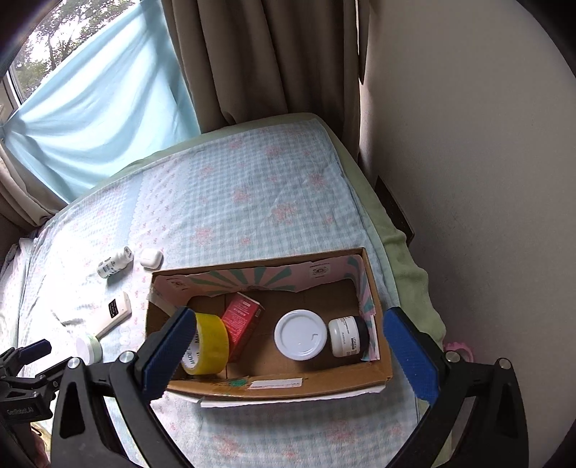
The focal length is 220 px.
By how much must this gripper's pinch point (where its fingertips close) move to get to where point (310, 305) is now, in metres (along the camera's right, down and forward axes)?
(0.034, 0.060, 0.212)

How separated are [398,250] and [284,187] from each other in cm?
27.6

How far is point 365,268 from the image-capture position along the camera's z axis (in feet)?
0.87

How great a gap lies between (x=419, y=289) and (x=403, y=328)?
1.078 ft

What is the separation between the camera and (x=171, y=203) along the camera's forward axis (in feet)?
1.68

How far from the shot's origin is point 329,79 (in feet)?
1.84

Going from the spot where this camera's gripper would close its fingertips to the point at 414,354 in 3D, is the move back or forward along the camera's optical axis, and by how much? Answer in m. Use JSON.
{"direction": "back", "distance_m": 0.058}

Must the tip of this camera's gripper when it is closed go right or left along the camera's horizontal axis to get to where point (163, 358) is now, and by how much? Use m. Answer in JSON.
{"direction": "left", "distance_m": 0.052}

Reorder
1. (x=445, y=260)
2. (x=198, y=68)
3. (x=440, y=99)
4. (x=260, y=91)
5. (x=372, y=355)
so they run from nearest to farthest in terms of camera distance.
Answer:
(x=372, y=355) → (x=440, y=99) → (x=445, y=260) → (x=198, y=68) → (x=260, y=91)

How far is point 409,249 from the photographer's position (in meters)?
0.60

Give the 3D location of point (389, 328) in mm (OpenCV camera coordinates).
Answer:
(51, 42, 98)

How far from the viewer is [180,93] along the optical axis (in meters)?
0.68

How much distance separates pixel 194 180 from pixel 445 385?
0.62m

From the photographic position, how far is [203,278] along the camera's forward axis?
0.31 m

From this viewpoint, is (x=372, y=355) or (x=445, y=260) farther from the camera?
(x=445, y=260)

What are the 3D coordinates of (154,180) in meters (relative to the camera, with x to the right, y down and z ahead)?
(-0.410, -0.199, 0.570)

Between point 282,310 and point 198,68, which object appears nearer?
point 282,310

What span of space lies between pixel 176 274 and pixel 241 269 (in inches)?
4.15

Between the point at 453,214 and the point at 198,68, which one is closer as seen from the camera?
the point at 453,214

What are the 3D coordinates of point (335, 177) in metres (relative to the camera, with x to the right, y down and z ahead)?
(0.105, -0.150, 0.472)

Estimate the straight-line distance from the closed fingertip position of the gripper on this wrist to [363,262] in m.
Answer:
0.17

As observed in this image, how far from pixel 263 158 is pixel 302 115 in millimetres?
258

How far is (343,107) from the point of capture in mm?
629

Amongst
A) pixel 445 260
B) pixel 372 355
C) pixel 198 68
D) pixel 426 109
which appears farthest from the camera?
pixel 198 68

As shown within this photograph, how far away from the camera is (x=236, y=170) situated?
0.53 meters

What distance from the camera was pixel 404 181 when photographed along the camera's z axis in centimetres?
55.4

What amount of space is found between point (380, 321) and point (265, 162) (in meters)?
0.45
